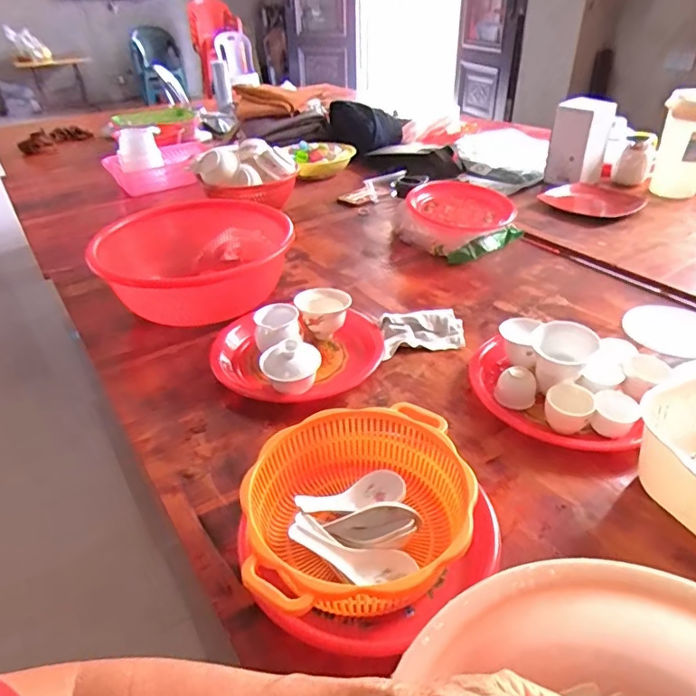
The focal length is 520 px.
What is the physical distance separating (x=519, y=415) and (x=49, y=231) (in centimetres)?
122.4

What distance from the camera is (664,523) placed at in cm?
53.9

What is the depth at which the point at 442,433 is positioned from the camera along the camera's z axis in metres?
0.540

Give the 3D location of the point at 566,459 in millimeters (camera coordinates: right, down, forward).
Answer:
(261, 134, 616)

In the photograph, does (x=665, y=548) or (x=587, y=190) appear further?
(x=587, y=190)

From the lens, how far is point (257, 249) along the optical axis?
1.114 metres

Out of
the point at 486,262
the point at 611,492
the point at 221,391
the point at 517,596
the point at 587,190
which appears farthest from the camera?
the point at 587,190

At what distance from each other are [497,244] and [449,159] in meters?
0.454

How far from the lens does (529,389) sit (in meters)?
0.694

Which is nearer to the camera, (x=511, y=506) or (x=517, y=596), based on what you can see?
(x=517, y=596)

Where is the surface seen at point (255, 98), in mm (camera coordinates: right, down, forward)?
(-302, -810, 1709)

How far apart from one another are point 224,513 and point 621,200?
52.41 inches

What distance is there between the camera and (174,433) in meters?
0.691

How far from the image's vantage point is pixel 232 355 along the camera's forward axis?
0.816 meters

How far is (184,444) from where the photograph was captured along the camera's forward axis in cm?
66.7

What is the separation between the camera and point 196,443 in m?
0.668

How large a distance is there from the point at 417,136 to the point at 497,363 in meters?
1.264

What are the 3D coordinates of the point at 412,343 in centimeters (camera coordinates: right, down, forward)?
(10.2, -0.6, 82.4)

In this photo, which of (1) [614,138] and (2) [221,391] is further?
(1) [614,138]

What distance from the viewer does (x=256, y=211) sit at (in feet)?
3.658

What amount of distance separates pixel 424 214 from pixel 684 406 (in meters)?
0.654

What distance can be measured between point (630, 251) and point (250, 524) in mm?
974

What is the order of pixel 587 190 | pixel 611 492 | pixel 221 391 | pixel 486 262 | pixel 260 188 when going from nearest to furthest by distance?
pixel 611 492, pixel 221 391, pixel 486 262, pixel 260 188, pixel 587 190
